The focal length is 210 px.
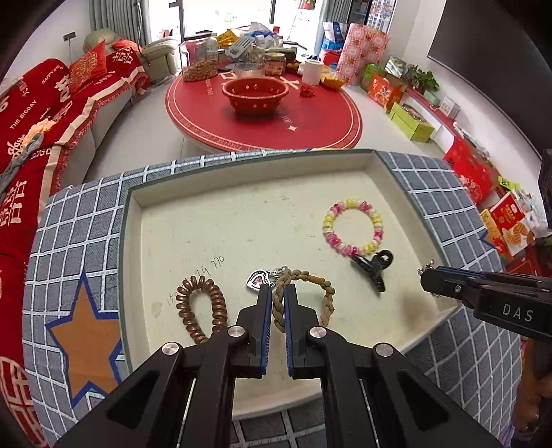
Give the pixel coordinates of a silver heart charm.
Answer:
(257, 280)

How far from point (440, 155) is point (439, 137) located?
0.550ft

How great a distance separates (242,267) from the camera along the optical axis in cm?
17.8

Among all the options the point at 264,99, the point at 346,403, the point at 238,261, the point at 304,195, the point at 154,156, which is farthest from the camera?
the point at 154,156

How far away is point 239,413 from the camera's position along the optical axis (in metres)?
0.10

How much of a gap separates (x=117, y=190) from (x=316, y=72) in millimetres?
792

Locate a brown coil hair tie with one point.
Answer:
(202,307)

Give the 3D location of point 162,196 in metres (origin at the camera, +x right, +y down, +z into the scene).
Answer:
(-0.121, -0.041, 0.197)

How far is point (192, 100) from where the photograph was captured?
55.6cm

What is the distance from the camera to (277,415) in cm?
12.3

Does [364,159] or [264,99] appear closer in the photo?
[364,159]

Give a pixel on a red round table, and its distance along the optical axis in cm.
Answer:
(311, 117), 52.9 cm

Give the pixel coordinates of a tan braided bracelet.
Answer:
(324, 293)

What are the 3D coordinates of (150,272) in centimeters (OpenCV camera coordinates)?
(-11.7, 3.4, 16.8)

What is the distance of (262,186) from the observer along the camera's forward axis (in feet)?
0.74

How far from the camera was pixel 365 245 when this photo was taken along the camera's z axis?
0.20 meters

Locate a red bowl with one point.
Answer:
(255, 95)

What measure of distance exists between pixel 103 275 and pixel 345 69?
97.30 inches

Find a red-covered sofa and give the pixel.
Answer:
[41,114]

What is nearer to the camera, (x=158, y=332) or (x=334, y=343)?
(x=334, y=343)

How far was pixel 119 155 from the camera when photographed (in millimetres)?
1015

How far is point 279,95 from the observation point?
44.4 cm

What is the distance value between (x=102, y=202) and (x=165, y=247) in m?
0.14
